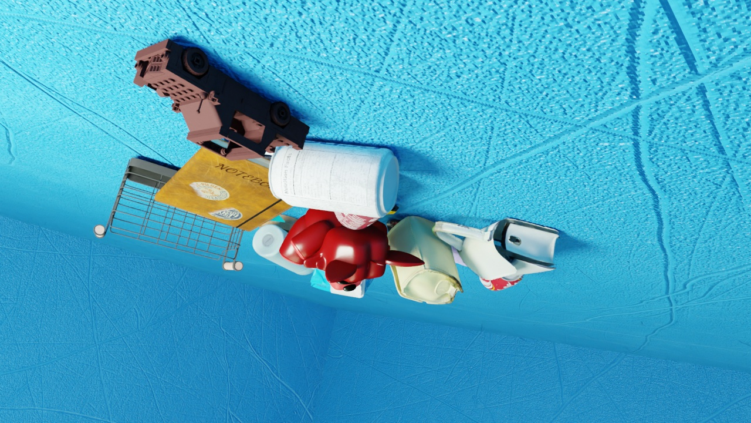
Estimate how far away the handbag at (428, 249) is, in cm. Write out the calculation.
Opposite edges: (425, 218), (425, 302)
Physical size across the view ~ 13.5 cm
Size in the image = 302 - 218 = 84 px
Focal length ~ 540 px
Depth = focal length * physical size / size in the image = 540 * 13.5 / 84 = 86.8 cm
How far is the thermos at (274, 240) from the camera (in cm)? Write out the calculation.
Opposite edges: (253, 236), (312, 270)
Physical size across the view ~ 14.1 cm
Size in the image = sqrt((312 - 253)**2 + (270 - 236)**2) = 68 px
Depth = focal length * physical size / size in the image = 540 * 14.1 / 68 = 112.0 cm
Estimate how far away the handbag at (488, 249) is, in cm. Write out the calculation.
Opposite edges: (438, 237), (558, 230)
Physical size across the view ~ 18.3 cm
Size in the image = sqrt((558 - 438)**2 + (237 - 230)**2) = 120 px
Depth = focal length * physical size / size in the image = 540 * 18.3 / 120 = 82.3 cm
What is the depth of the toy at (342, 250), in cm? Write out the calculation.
Opposite edges: (279, 249), (423, 264)
Physical size across the view ~ 21.8 cm
Size in the image = sqrt((423 - 279)**2 + (264 - 249)**2) = 145 px
Depth = focal length * physical size / size in the image = 540 * 21.8 / 145 = 81.2 cm
